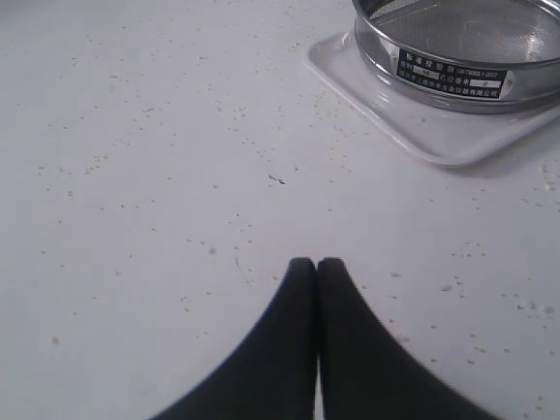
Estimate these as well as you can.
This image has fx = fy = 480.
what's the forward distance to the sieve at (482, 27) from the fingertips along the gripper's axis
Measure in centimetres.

34.5

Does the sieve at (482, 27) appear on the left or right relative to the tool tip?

right

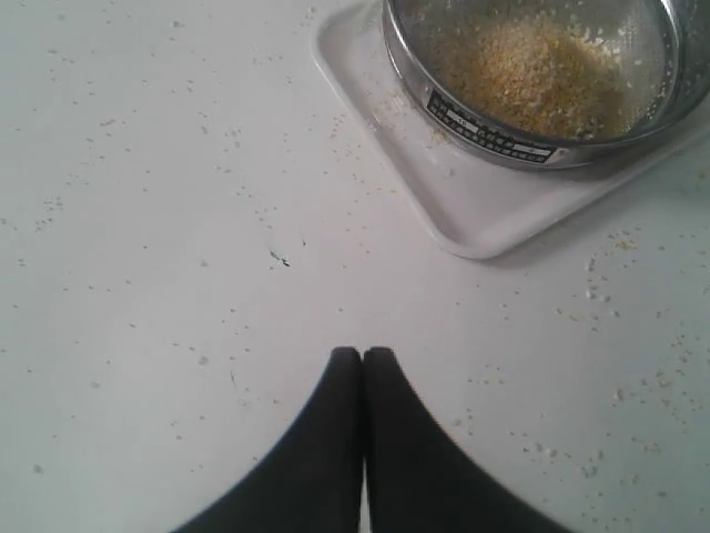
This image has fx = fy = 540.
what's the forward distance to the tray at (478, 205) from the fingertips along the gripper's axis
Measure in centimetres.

21.1

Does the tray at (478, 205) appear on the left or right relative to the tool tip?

right

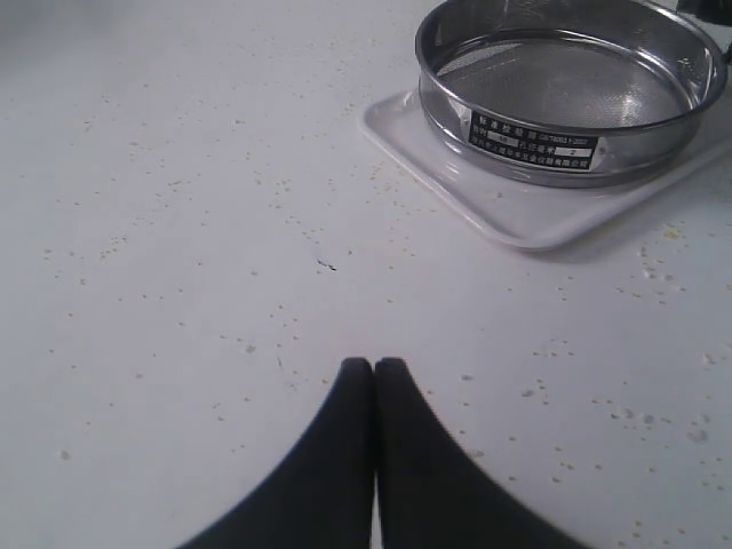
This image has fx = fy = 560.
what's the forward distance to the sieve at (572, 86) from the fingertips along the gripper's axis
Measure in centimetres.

34.4

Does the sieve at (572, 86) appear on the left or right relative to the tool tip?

right

